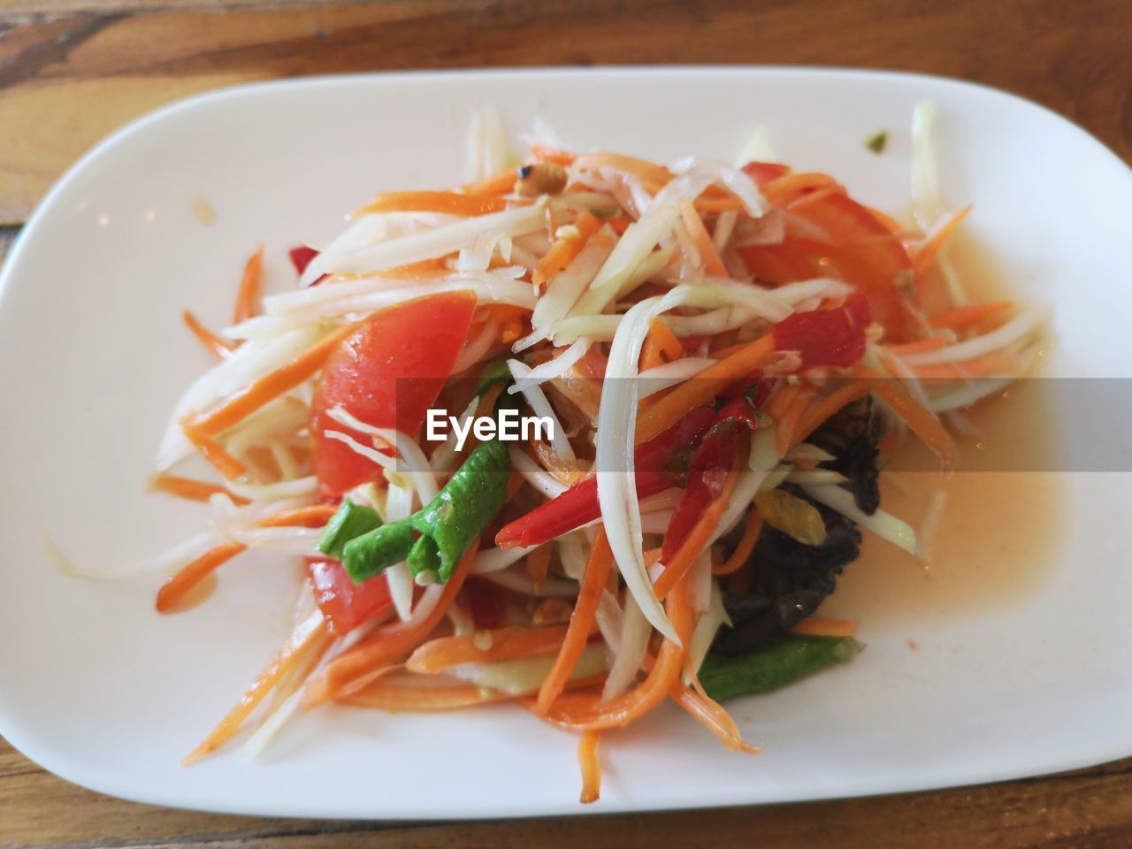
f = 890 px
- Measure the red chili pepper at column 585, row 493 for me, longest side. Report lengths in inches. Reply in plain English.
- 1.9 inches, roughly.
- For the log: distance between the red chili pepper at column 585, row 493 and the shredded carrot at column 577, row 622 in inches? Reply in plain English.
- The distance is about 1.1 inches.
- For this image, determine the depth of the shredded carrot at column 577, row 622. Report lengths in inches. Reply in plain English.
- Somewhere near 6.9 inches.
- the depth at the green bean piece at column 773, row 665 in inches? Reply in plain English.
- Looks like 7.1 inches.
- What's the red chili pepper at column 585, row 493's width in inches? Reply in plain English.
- Roughly 0.4 inches.
